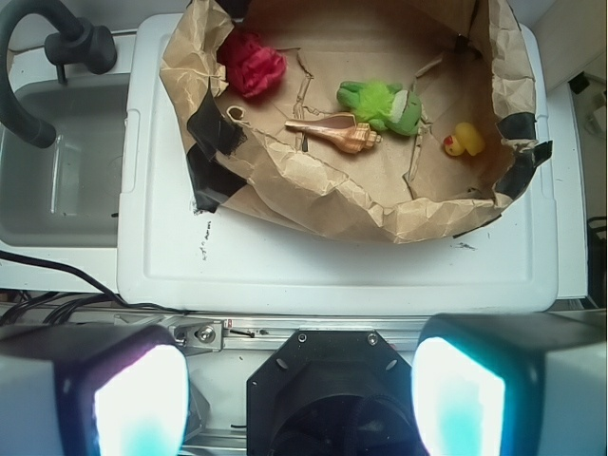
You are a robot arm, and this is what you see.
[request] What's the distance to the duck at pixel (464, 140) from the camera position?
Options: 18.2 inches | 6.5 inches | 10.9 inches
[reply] 10.9 inches
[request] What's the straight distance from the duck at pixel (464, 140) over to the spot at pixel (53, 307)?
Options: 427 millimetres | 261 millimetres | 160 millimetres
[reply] 427 millimetres
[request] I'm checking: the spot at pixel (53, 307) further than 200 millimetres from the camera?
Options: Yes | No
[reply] Yes
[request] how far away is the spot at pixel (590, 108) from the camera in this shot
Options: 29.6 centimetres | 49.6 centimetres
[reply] 29.6 centimetres
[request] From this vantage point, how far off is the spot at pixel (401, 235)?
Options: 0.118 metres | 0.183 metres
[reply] 0.183 metres
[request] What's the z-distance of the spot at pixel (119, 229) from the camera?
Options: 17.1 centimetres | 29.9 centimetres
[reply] 29.9 centimetres
